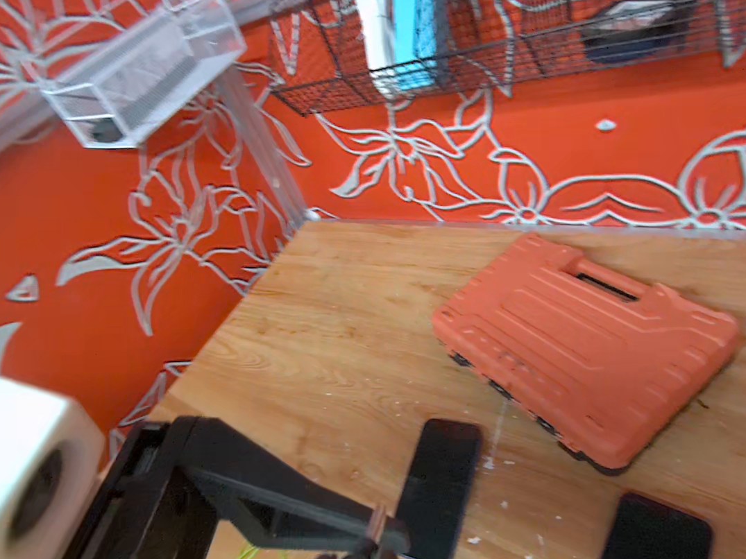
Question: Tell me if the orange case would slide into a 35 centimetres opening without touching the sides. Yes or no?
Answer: yes

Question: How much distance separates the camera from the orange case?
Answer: 46.4 centimetres

